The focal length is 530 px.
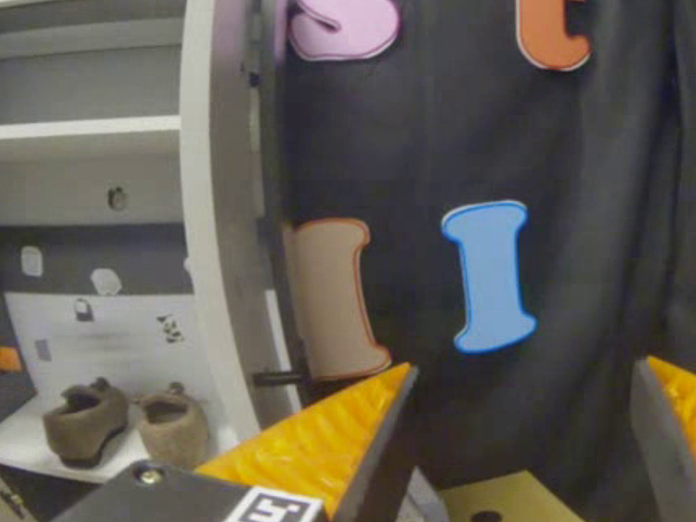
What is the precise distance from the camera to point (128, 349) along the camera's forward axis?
766mm

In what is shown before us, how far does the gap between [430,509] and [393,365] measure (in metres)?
0.309

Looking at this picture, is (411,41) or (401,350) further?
(401,350)

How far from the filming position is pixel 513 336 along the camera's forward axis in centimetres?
84.2

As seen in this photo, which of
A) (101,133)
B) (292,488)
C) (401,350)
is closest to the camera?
(292,488)

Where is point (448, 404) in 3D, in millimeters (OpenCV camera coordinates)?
(154, 283, 861)

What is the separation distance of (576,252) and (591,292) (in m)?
0.087

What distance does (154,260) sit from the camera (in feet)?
2.477

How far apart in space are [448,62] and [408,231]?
0.310m

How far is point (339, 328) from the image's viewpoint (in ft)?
2.688

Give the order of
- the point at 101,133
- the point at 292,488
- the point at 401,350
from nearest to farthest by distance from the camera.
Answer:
the point at 292,488 → the point at 101,133 → the point at 401,350

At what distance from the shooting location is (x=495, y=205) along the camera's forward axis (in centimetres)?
79.6

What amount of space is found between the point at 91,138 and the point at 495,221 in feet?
1.971

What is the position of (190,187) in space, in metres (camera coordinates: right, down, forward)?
(-0.075, -0.034, 0.235)

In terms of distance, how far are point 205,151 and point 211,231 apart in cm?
4.0

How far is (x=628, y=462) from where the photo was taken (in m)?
0.884

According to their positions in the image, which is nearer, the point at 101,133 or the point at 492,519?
the point at 101,133

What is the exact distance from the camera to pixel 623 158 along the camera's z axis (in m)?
0.781

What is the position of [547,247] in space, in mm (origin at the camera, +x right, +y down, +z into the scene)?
(329, -21, 822)

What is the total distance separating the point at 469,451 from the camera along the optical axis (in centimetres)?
88.4

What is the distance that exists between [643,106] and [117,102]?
2.889 feet

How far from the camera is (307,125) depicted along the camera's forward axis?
0.757 metres
